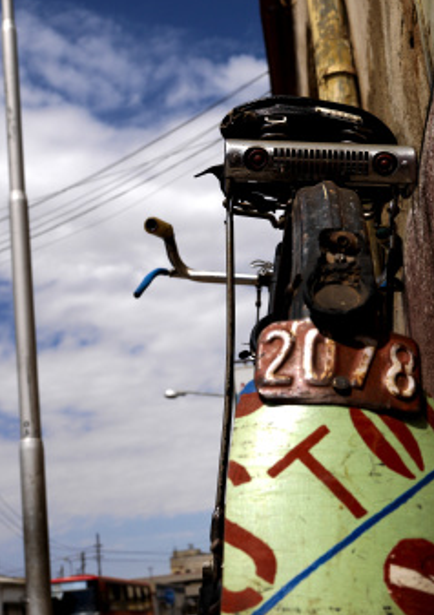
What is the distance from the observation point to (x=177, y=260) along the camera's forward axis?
3.66 metres

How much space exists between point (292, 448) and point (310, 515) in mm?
123

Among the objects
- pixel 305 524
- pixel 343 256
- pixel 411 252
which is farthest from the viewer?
pixel 411 252

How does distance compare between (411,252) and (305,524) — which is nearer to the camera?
(305,524)

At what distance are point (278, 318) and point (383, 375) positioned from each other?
0.79 meters

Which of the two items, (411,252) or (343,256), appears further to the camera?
(411,252)

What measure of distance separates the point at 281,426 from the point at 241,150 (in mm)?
1204

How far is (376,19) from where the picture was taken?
589 centimetres

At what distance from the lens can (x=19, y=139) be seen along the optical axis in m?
11.7

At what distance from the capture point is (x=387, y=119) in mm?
5417

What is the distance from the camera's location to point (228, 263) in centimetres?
252

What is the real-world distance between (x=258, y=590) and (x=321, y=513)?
0.53ft

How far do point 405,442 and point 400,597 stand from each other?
281mm

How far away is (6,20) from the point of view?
40.8 ft

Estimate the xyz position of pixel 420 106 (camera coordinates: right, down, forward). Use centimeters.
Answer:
(84, -82, 403)

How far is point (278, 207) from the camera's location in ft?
10.2

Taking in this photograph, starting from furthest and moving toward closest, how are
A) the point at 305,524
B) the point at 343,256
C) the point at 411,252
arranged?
the point at 411,252 → the point at 343,256 → the point at 305,524

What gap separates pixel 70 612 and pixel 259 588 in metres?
32.4

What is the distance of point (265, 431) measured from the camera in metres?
1.64

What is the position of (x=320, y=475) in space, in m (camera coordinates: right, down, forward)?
(0.17, 0.28, 1.57)

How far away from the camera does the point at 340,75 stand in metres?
6.49

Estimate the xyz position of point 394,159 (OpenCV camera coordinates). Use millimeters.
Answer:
(489, -401, 2664)
